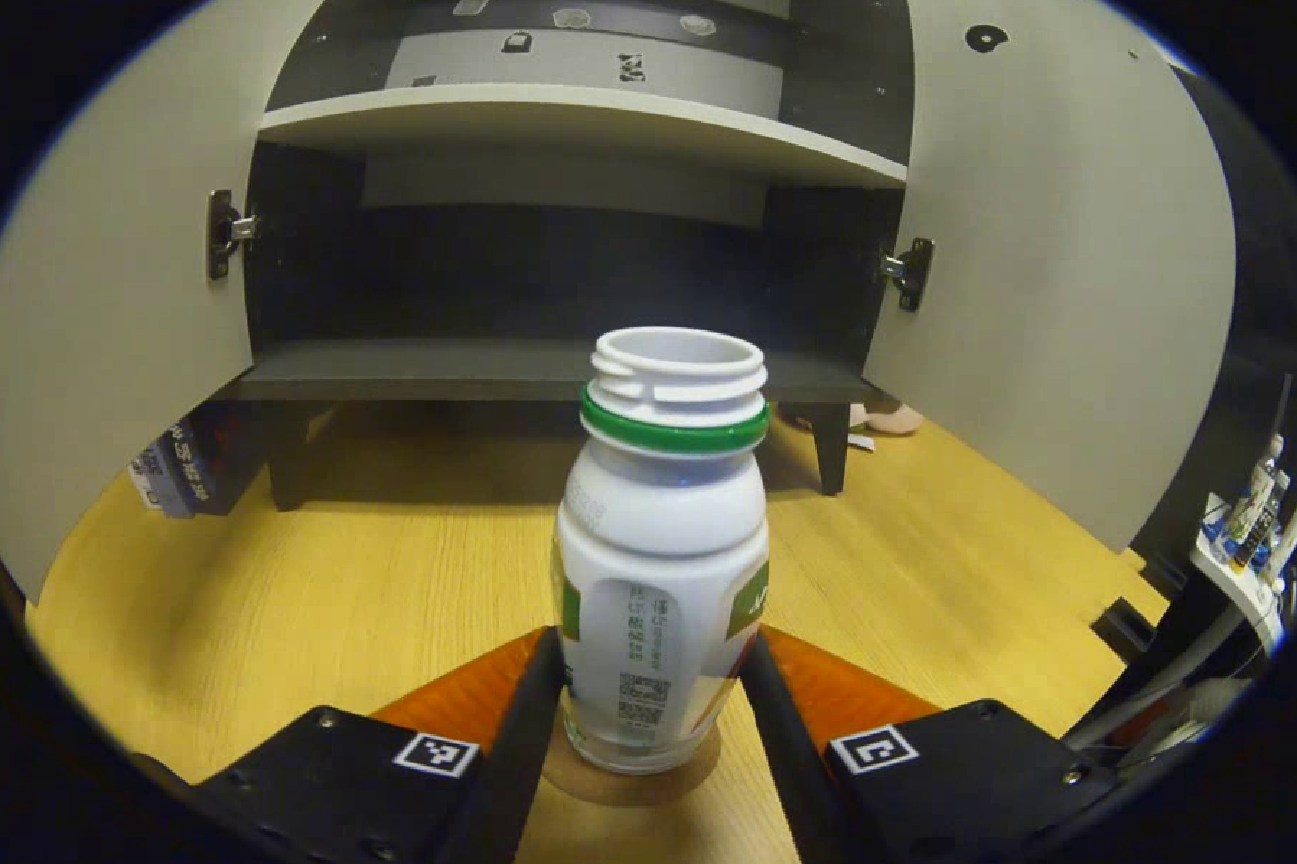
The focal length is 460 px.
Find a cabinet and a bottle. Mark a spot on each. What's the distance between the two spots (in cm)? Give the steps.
Cabinet: at (583, 123), depth ≈ 25.1 cm
Bottle: at (662, 554), depth ≈ 8.6 cm
Offset across the image ≈ 26.0 cm
Depth offset = 25.1 - 8.6 = 16.5 cm
Total distance = sqrt(offset across the image^2 + depth offset^2) = sqrt(26.0^2 + 16.5^2) = 30.8 cm
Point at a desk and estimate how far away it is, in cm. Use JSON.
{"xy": [308, 596], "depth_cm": 21.0}
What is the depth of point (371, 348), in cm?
29.2
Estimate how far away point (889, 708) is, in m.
0.080
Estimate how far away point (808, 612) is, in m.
0.270
